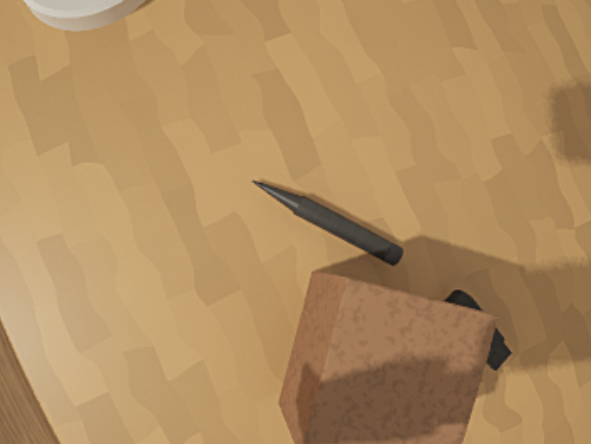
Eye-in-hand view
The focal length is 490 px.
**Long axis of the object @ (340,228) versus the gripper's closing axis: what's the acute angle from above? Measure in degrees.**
26

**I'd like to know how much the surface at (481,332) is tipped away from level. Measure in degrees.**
0

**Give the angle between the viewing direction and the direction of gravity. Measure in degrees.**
9

